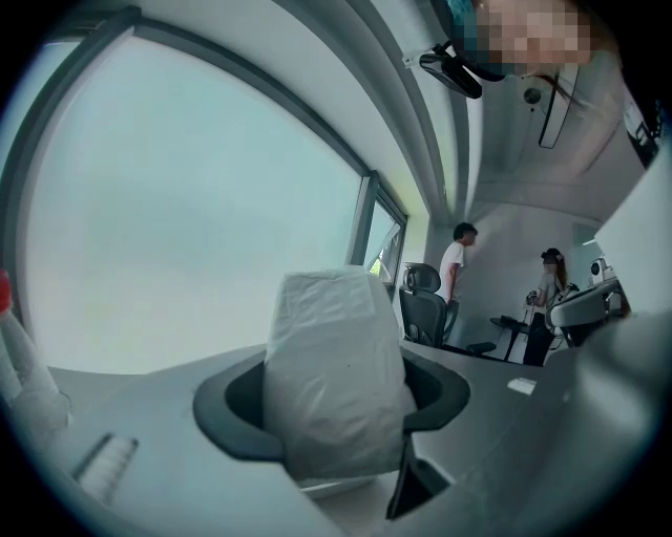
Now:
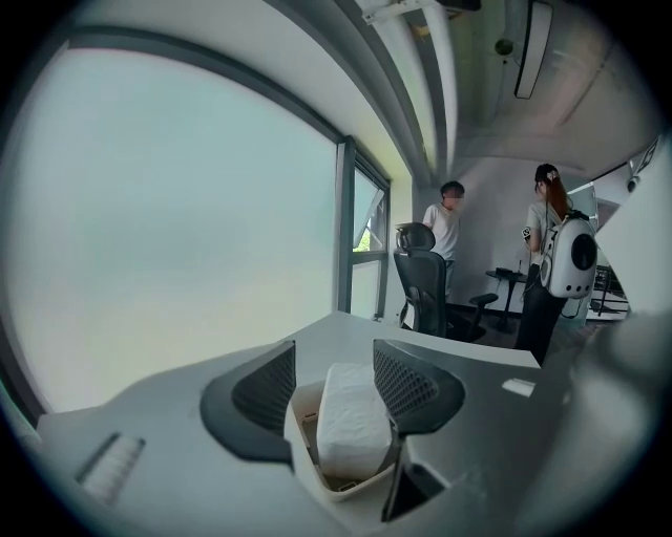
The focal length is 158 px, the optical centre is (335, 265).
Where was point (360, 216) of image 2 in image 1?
[373, 246]
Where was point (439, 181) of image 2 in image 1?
[455, 223]
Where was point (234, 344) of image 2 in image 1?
[229, 346]
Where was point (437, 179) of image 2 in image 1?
[454, 221]
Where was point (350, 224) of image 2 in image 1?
[362, 253]
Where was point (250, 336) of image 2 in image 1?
[245, 342]
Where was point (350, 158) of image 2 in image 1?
[372, 191]
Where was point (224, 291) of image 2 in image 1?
[231, 295]
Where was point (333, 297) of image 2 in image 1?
hidden
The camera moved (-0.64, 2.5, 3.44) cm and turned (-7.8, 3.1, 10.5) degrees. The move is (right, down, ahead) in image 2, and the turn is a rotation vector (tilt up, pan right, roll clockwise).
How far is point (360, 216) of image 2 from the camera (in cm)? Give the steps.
In image 1: (373, 246)
Lens distortion: small
Corrected for the turn = (373, 246) rotated by (7.8, -3.1, -10.5) degrees = (359, 218)
Disparity in y = 218 − 216 = 2 px, too small to triangulate
Depth ≈ 170.1 cm
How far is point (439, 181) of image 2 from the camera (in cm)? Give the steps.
In image 1: (455, 223)
Lens distortion: too large to triangulate
Depth ≈ 201.4 cm
